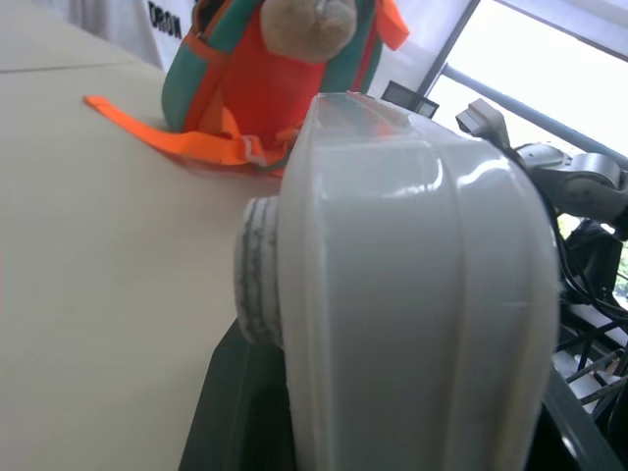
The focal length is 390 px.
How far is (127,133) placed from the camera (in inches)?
11.69

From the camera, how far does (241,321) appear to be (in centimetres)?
5.7

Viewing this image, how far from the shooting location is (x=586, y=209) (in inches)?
14.61

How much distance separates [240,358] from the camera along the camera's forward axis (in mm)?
65

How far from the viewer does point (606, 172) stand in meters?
0.366

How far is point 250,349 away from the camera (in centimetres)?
6.6

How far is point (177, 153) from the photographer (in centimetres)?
30.2

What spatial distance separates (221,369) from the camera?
6.3 centimetres
